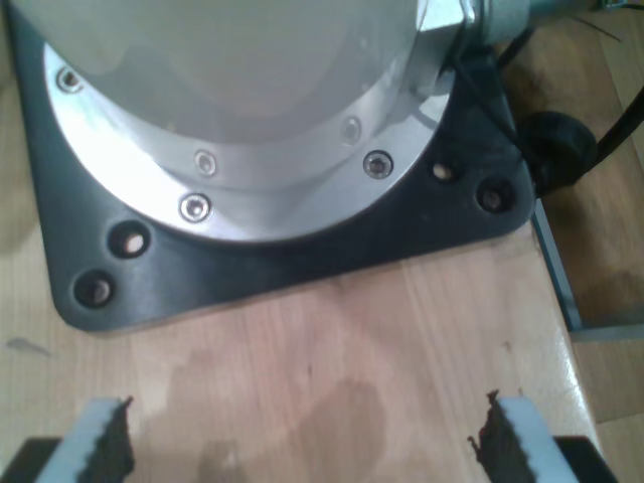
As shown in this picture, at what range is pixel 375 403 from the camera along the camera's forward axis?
0.606 ft

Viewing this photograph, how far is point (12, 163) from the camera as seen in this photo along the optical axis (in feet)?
0.637

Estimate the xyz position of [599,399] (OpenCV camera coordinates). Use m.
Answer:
(0.424, 0.236, 0.952)

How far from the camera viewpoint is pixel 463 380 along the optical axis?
18.6cm

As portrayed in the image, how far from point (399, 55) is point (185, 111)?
0.053 metres

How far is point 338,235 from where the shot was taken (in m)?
0.188

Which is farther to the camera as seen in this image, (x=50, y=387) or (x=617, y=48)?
(x=617, y=48)

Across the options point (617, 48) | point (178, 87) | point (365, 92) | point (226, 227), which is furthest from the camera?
point (617, 48)

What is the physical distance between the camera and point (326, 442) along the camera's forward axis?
18.2cm

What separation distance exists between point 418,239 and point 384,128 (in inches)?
1.40

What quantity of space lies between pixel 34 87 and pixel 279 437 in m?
0.132

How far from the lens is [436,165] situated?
0.635ft

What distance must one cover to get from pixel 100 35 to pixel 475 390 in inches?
5.54

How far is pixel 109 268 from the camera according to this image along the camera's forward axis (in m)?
0.185

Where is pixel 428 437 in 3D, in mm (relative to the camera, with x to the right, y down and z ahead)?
(31, 57, 183)

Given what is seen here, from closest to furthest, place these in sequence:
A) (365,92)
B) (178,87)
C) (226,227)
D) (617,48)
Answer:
(178,87) → (365,92) → (226,227) → (617,48)

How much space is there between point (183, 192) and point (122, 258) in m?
0.029

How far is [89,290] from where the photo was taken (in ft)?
0.607

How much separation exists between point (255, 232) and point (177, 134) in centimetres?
4.1

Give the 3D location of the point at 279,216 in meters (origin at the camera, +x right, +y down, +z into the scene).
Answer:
(-0.013, -0.009, 0.177)

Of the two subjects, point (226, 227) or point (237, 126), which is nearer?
point (237, 126)

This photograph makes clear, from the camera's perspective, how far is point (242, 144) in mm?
147

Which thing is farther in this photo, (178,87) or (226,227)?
(226,227)
